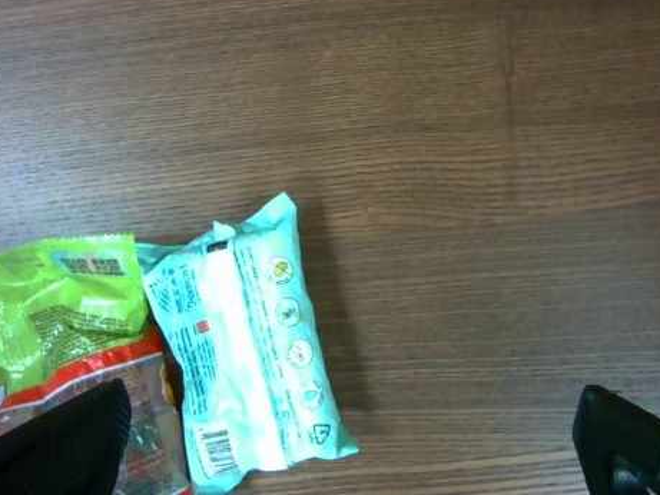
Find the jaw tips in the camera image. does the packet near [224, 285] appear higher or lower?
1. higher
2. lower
1.
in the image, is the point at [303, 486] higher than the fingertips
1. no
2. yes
1.
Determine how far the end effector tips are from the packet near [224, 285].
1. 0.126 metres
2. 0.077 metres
1.
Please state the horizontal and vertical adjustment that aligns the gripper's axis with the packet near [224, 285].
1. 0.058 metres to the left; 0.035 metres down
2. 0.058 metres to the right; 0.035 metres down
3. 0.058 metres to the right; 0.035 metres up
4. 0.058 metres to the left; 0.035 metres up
1.
